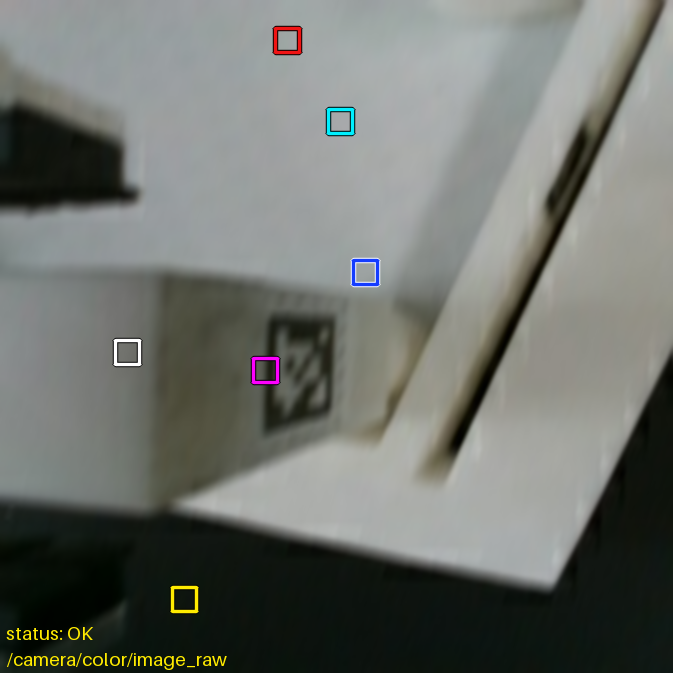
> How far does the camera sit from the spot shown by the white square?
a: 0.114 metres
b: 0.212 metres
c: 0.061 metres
c: 0.061 metres
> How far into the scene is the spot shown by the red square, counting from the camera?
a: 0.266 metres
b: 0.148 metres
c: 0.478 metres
b: 0.148 metres
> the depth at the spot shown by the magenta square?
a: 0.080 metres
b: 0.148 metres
a: 0.080 metres
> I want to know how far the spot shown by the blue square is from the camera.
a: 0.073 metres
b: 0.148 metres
b: 0.148 metres
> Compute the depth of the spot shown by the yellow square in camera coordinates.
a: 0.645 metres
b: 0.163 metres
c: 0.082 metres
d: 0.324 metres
b: 0.163 metres
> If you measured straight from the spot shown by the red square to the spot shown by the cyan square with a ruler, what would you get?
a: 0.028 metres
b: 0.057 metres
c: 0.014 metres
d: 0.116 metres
a: 0.028 metres
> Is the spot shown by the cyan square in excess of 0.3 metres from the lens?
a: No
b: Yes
a: No
